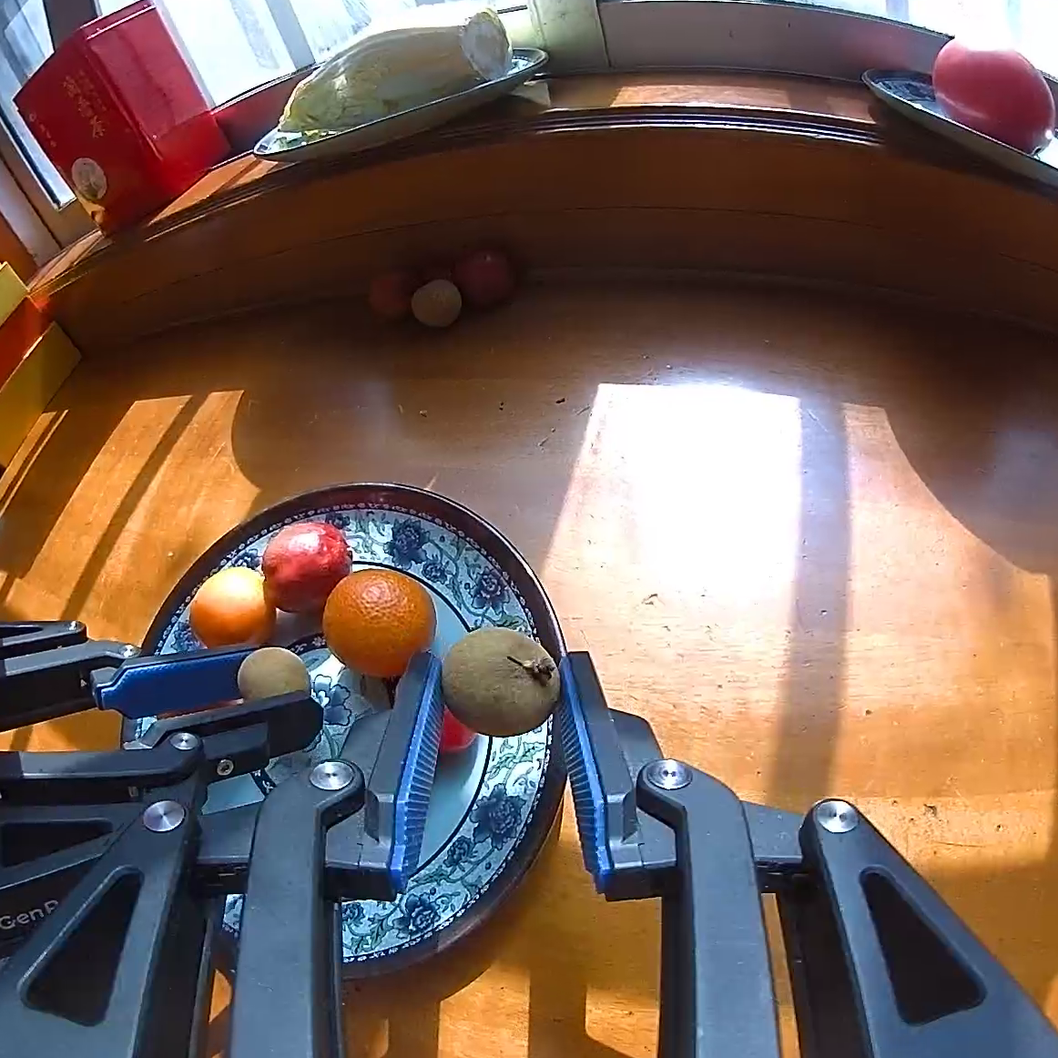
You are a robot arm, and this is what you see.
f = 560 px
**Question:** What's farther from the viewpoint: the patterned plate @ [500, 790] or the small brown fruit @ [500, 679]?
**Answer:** patterned plate

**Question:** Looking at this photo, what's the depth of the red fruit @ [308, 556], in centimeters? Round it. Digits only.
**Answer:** 18

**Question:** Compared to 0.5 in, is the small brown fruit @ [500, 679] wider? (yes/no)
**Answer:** Yes

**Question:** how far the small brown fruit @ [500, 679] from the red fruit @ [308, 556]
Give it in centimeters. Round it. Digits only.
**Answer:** 10

